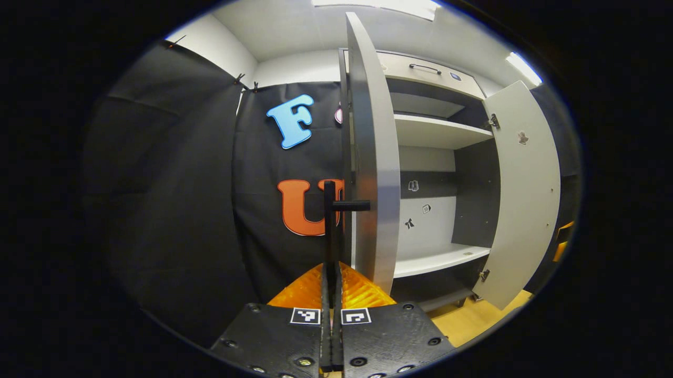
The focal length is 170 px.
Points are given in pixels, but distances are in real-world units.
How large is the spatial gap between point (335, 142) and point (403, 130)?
417 millimetres

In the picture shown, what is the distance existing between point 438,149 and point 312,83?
0.74 meters

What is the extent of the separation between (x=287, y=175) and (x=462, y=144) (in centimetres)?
73.2

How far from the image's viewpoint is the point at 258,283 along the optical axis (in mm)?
743

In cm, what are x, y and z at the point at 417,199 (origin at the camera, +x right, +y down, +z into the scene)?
(29.9, 3.0, 55.3)

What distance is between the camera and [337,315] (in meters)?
0.06

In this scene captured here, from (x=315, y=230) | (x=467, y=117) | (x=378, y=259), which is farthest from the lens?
(x=315, y=230)

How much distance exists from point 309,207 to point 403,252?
0.44 meters

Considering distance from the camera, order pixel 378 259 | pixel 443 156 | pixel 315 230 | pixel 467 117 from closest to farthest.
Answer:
pixel 378 259, pixel 467 117, pixel 443 156, pixel 315 230

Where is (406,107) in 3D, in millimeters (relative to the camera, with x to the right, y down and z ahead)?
(254, -334, 481)

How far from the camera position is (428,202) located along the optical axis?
0.55m

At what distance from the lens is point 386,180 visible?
0.11m

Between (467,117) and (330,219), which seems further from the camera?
(467,117)

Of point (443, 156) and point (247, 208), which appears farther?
point (247, 208)

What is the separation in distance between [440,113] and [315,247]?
0.85 meters

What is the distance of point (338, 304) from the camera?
7.3cm

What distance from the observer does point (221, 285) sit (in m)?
0.59

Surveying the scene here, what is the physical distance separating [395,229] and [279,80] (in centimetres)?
113.8

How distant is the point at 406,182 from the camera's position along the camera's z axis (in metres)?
0.55

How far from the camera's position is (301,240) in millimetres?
739

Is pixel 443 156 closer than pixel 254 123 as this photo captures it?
Yes

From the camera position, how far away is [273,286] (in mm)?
743

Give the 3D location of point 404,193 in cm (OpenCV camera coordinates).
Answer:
(24.4, 0.6, 55.1)
